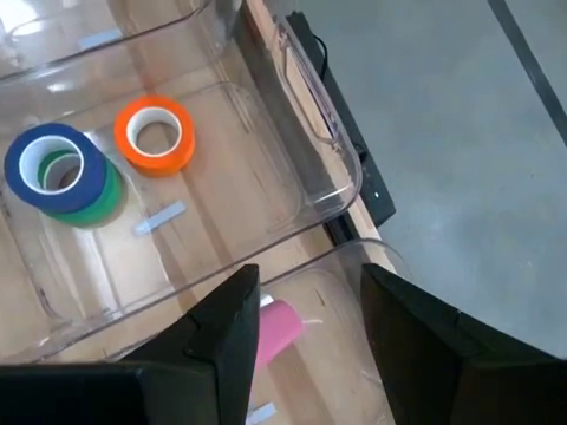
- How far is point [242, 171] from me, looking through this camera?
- 34.2 centimetres
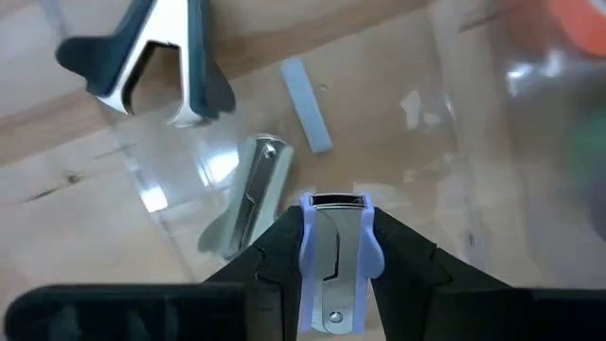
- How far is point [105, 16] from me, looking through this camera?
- 12.8 centimetres
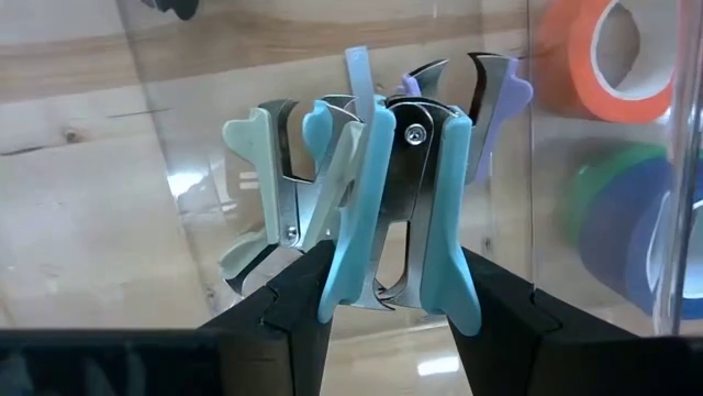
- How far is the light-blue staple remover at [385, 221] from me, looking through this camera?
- 8.2 centimetres
